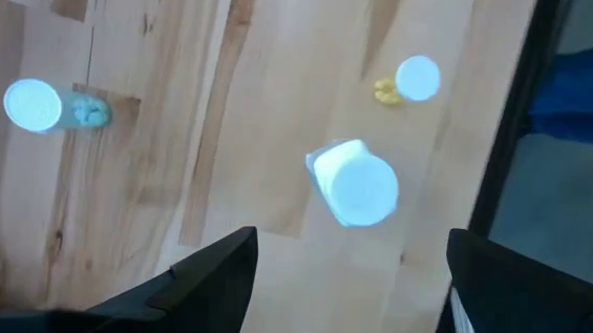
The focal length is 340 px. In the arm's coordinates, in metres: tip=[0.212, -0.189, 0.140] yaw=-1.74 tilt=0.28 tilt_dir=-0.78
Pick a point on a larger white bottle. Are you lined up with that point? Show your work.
Larger white bottle: at (352, 183)
Spot straight below the gripper: (310, 186)
Offset right in the picture: about 0.012 m
Offset up in the picture: about 0.012 m
Picture right, in the arm's axes = (cos(yaw), sin(yaw)) = (cos(-1.74), sin(-1.74)) = (-0.168, -0.986)
Picture up, in the arm's axes = (-sin(yaw), cos(yaw)) = (0.986, -0.168)
Move = offset right * picture right + offset up * picture up = 0.012 * (-0.168, -0.986) + 0.012 * (0.986, -0.168) = (0.010, -0.014) m
Goal = tip + move = (0.212, -0.189) + (0.010, -0.014) = (0.222, -0.203) m
Length of the move = sqrt(0.010^2 + (-0.014)^2) = 0.017 m
Lined up (within 0.02 m)? 0.017 < 0.02, so yes
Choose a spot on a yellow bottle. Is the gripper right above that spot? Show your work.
Yellow bottle: at (408, 82)
Spot straight below the gripper: (310, 186)
Offset right in the picture: about 0.050 m
Offset up in the picture: about 0.067 m
Picture right, in the arm's axes = (cos(yaw), sin(yaw)) = (cos(-1.74), sin(-1.74)) = (-0.168, -0.986)
Picture up, in the arm's axes = (-sin(yaw), cos(yaw)) = (0.986, -0.168)
Move = offset right * picture right + offset up * picture up = 0.050 * (-0.168, -0.986) + 0.067 * (0.986, -0.168) = (0.058, -0.061) m
Goal = tip + move = (0.212, -0.189) + (0.058, -0.061) = (0.270, -0.250) m
Length of the move = sqrt(0.058^2 + (-0.061)^2) = 0.084 m
Lined up (within 0.02 m)? 0.084 >= 0.02, so no
